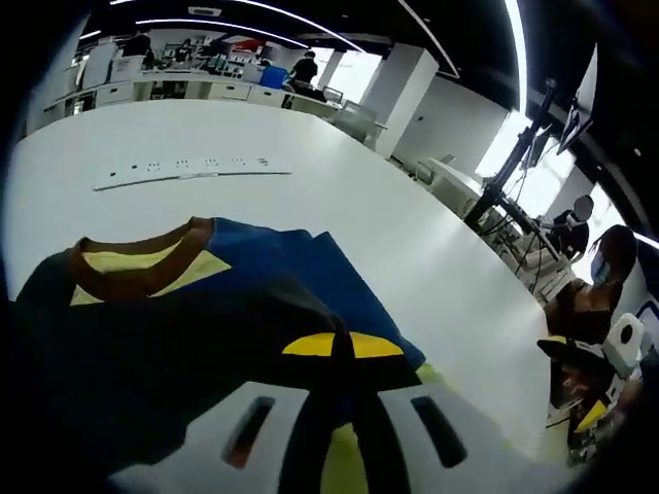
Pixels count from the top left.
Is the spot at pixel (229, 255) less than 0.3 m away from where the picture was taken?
yes

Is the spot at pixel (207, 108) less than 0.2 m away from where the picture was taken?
no

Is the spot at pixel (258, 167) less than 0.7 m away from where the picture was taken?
yes

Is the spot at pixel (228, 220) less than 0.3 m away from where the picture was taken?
yes

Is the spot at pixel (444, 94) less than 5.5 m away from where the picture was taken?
yes

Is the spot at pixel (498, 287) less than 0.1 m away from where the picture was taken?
no

